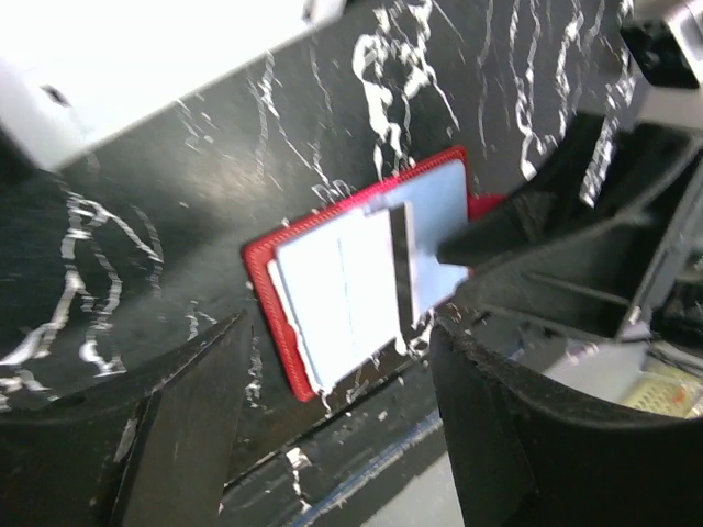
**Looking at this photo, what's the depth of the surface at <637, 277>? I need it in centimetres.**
around 20.1 cm

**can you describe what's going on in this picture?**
a flat, red-edged holder with pale white and bluish inserts lies on a black surface with white marble-like veins. black gripper fingers reach in from the bottom, and another dark angular part sticks in from the right. part of a white object shows at the top left, and there's some blurry clutter at the lower right.

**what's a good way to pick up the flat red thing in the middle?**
pinch it gently by opposite edges

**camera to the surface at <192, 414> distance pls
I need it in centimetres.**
around 8.8 cm

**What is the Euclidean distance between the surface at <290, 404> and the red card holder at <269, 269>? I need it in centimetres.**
around 9.4 cm

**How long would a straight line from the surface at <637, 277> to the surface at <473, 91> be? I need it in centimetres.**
around 14.6 cm

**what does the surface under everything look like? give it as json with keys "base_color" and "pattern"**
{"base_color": "black", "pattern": "white marble-like veins"}

